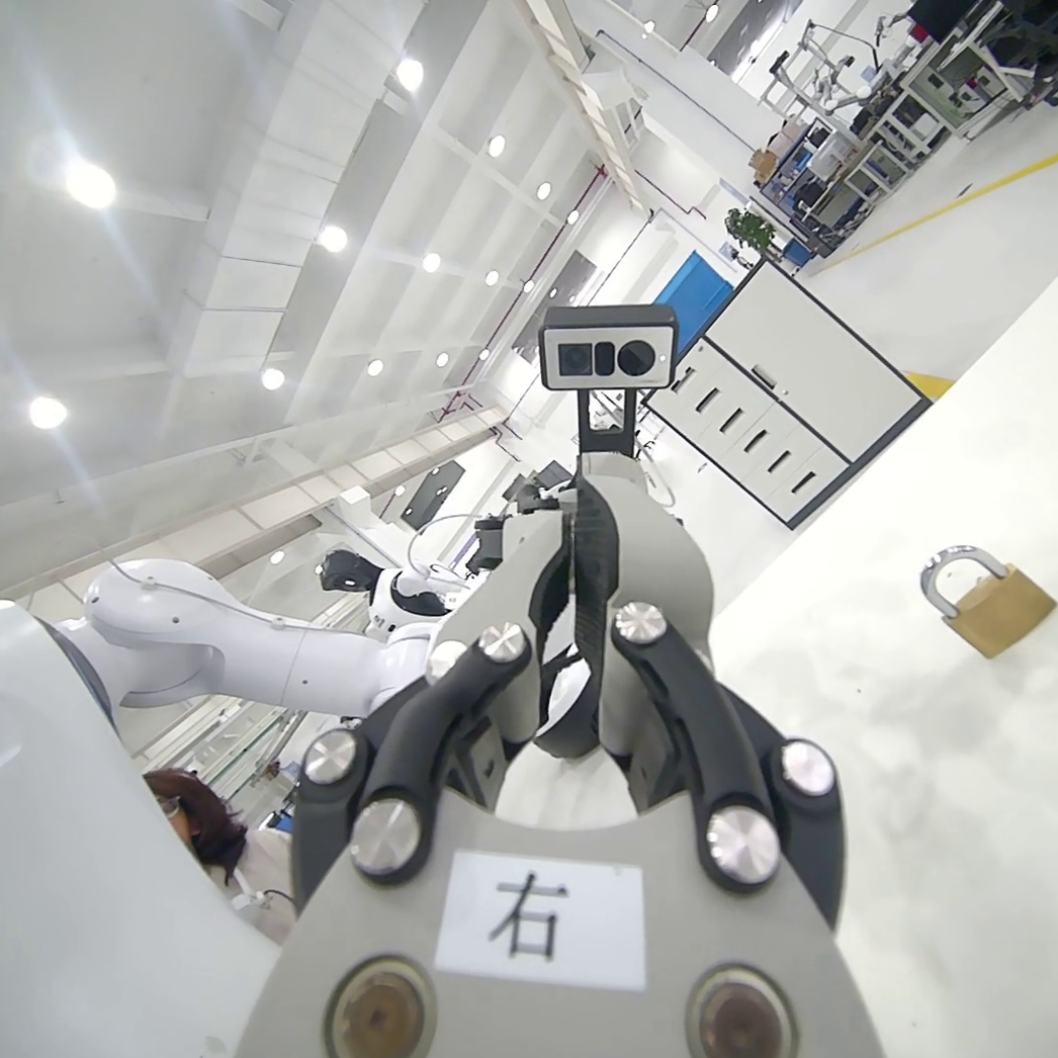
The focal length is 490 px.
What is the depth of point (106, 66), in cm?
190.0
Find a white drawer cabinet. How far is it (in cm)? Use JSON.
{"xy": [783, 415], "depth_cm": 196.4}
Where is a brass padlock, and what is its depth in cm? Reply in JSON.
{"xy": [990, 606], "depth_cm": 23.7}
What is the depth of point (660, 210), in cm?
567.1
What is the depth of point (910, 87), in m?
3.687
